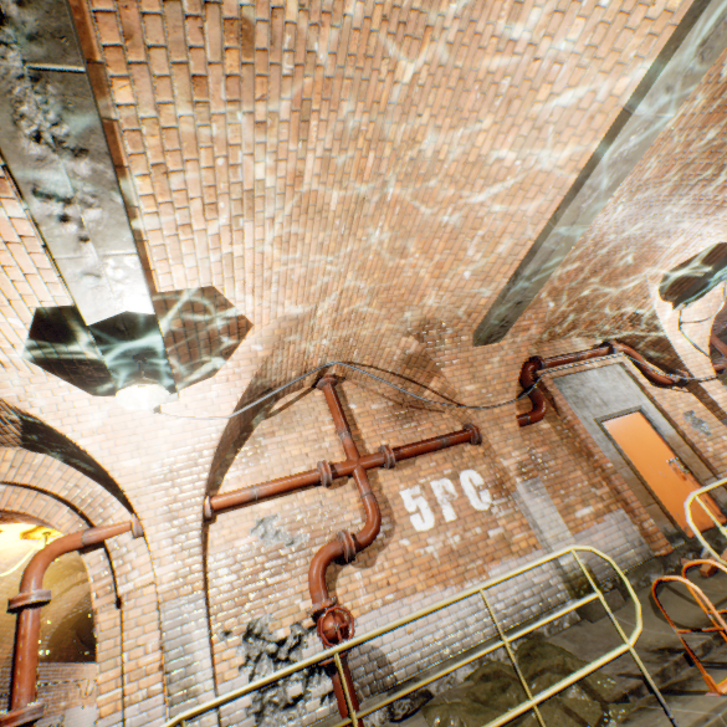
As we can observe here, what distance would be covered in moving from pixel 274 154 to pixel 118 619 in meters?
5.16

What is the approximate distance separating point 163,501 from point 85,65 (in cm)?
440

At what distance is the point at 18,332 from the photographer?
11.9ft

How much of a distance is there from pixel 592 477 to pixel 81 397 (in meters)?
7.62

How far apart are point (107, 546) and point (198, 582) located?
3.89ft

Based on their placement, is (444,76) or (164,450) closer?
(444,76)

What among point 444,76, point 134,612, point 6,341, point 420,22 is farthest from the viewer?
point 134,612

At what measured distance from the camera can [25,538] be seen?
708 cm

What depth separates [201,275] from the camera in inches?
150

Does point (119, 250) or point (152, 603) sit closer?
point (119, 250)

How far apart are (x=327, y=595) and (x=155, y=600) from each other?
1.95 m

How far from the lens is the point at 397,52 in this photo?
305 centimetres

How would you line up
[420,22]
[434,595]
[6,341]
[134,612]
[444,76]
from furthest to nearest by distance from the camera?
[434,595] > [134,612] > [6,341] > [444,76] > [420,22]

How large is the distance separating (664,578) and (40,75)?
578 centimetres

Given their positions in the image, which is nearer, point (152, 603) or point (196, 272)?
point (196, 272)

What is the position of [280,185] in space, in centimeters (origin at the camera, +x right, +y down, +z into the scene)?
(-75, -160, 352)

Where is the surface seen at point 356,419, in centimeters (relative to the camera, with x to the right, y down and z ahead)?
(-13, 91, 653)

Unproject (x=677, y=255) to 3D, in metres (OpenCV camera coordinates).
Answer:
(5.60, -1.94, 7.25)

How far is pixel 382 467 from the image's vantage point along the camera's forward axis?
6134mm

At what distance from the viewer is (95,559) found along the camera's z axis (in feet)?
15.3

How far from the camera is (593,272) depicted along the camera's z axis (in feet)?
22.6

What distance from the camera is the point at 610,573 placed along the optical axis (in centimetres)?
596

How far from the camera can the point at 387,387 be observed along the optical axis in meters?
7.05
